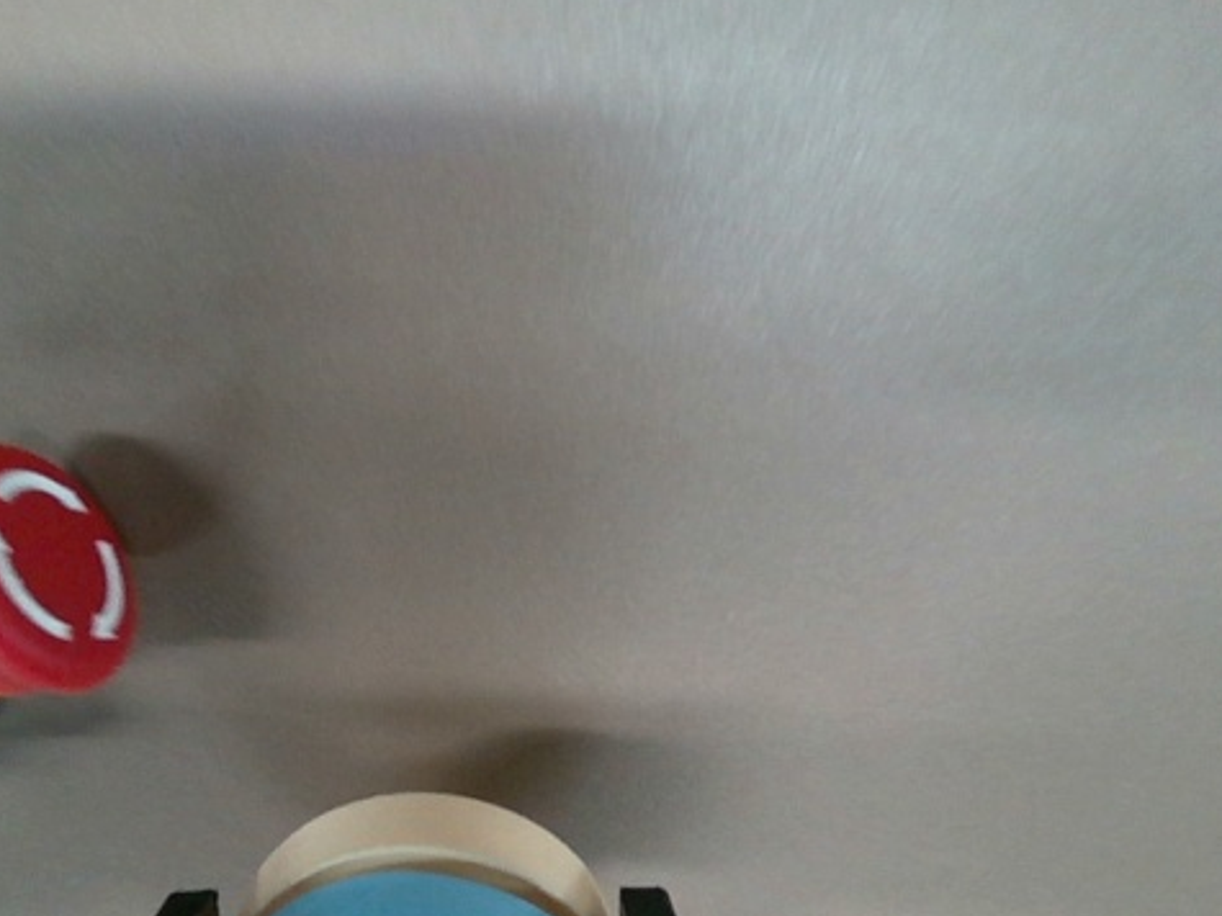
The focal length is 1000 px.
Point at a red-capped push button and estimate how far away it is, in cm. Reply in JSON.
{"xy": [16, 582], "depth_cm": 13.6}
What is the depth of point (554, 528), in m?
0.161
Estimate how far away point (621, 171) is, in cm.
14.1
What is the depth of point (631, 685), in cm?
17.1
